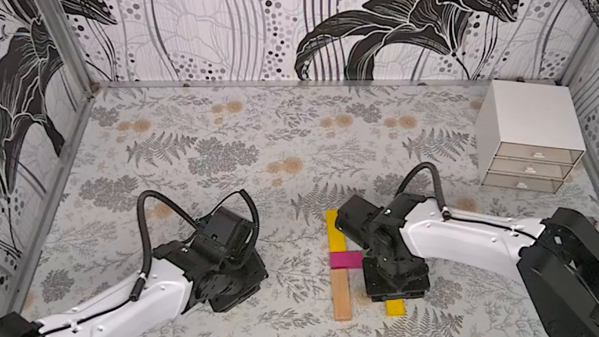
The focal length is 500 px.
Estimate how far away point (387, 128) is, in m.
1.15
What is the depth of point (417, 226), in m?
0.64
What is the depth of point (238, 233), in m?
0.71
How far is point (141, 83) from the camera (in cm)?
126.8
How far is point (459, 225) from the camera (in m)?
0.59
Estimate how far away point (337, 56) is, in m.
1.23
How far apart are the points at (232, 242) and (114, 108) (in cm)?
63.4
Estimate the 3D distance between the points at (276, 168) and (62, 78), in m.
0.55
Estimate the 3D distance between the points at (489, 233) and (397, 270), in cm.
22.3
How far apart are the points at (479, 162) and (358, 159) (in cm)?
25.7
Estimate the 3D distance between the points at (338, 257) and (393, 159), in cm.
26.7
